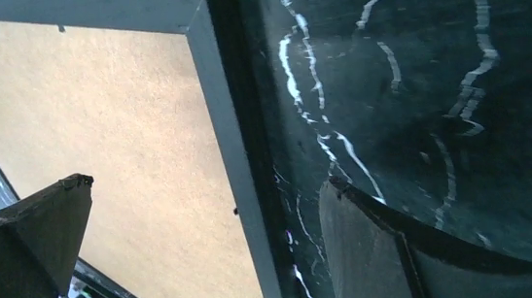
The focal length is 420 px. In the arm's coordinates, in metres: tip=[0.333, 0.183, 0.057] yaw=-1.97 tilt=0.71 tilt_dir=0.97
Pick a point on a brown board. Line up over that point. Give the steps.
Brown board: pixel (81, 100)
Going straight down, the gripper lands at: (273, 120)
Gap right in the image: about -0.133 m
Gap up in the image: about -0.048 m (measured parallel to the ground, though from here the point appears above the landing spot)
Image right, in the arm's axes = (cos(yaw), sin(yaw)) = (cos(-1.97), sin(-1.97)) = (-0.389, -0.921)
Image up, in the arm's axes = (-sin(yaw), cos(yaw)) = (0.921, -0.389)
Move = gap right * image right + gap up * image up = -0.133 * (-0.389, -0.921) + (-0.048) * (0.921, -0.389) = (0.008, 0.141) m
New position = tip + move = (0.333, 0.183) + (0.008, 0.141) = (0.341, 0.324) m
Distance to move = sqrt(0.008^2 + 0.141^2) = 0.141 m
Lined up already (within 0.02 m)? 0.141 >= 0.02, so no
